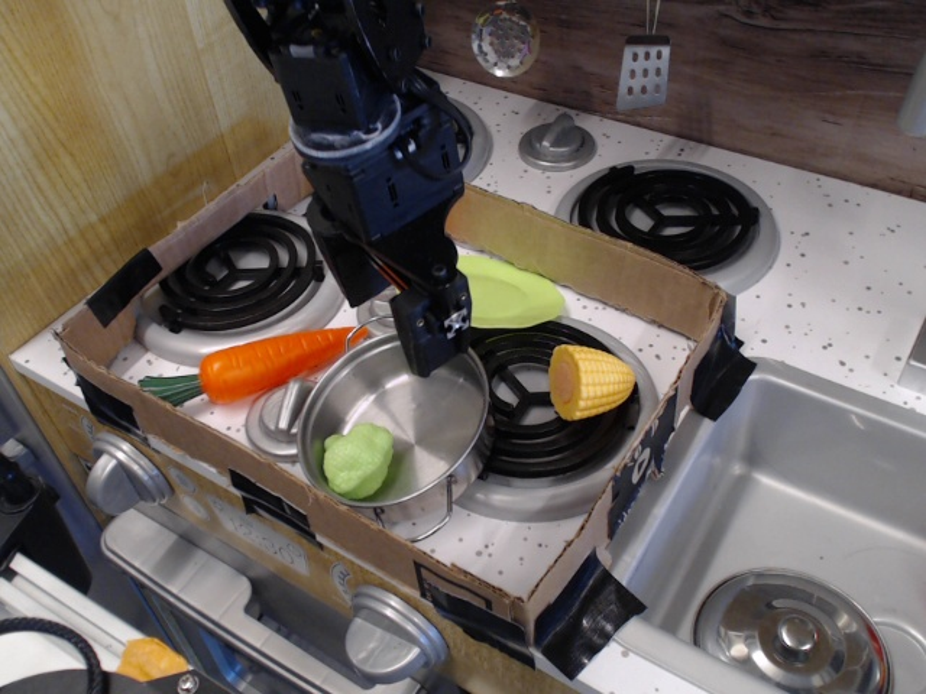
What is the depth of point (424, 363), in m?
0.353
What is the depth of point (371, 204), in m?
0.316
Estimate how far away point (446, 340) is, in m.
0.361
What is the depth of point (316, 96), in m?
0.286
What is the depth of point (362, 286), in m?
0.396
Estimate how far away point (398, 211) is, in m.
0.326
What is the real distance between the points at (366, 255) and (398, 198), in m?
0.045
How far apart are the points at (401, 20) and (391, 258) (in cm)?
8.2
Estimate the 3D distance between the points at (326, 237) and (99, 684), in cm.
18.6
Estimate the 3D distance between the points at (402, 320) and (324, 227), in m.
0.060
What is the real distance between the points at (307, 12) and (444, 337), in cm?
13.5
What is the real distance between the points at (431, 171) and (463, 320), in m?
0.056
